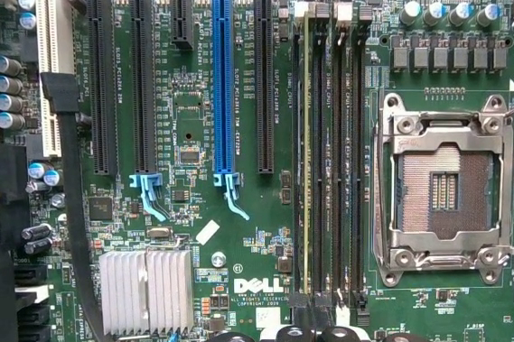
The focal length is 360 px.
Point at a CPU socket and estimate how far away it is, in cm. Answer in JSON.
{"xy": [444, 162], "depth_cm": 18.9}
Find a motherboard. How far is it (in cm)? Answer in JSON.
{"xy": [292, 133], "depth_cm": 18.9}
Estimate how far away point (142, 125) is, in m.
0.183
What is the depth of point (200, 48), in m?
0.184
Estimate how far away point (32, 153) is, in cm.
18.2
